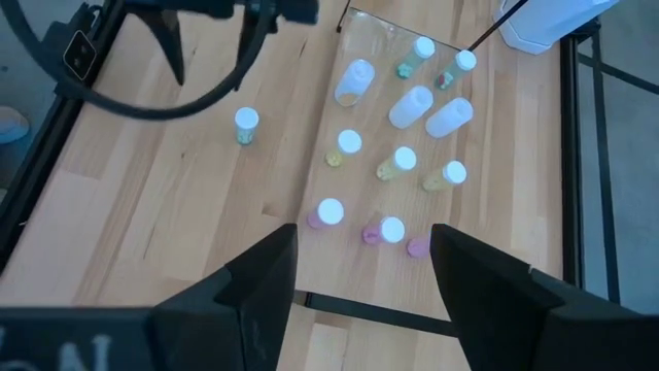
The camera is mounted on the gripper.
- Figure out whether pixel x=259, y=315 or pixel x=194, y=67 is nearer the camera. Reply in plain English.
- Pixel x=259, y=315, by the look of it.
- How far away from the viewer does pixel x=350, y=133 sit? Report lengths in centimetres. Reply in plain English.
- Approximately 36.3 centimetres.
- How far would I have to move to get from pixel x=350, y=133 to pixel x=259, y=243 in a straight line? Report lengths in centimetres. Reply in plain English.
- Estimated: 28.6 centimetres.
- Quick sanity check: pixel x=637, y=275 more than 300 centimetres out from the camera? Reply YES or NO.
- NO
